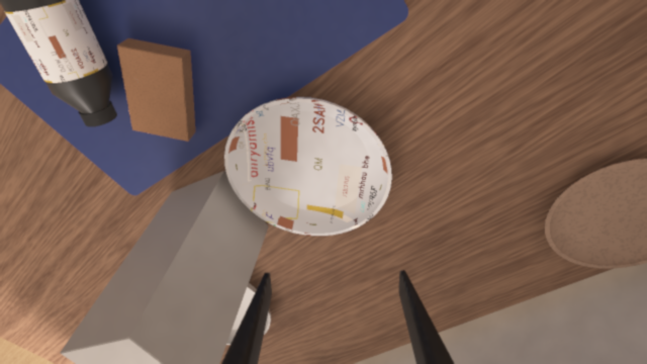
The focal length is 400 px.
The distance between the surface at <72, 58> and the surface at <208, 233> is 188 millimeters.
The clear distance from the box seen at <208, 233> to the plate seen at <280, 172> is 9 millimeters.
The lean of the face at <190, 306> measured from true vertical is 0 deg.
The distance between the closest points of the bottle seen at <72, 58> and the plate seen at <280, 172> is 107 millimeters.
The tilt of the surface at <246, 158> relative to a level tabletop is 25 deg.
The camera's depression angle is 51 deg.
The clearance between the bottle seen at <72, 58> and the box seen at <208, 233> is 106 millimeters.
